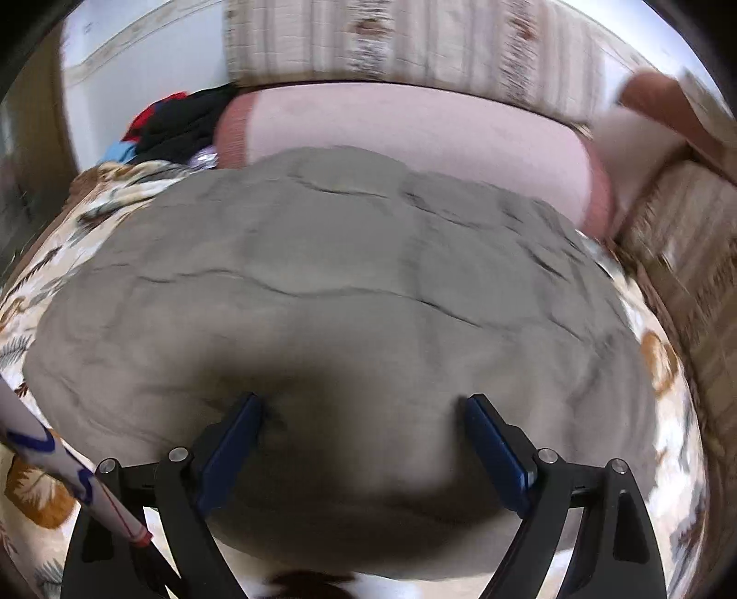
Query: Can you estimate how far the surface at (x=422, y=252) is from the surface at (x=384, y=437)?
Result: roughly 4.1 inches
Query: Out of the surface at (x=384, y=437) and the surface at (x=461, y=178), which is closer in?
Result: The nearer one is the surface at (x=384, y=437).
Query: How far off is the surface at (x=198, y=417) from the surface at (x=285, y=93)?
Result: Estimated: 20.1 inches.
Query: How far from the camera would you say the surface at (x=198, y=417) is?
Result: Maybe 3.9 inches.
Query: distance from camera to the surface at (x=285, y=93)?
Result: It's 14.4 inches away.
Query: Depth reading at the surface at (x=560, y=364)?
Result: 5.1 inches from the camera.
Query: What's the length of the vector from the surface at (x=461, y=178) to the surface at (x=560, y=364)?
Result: That's roughly 14.6 inches.
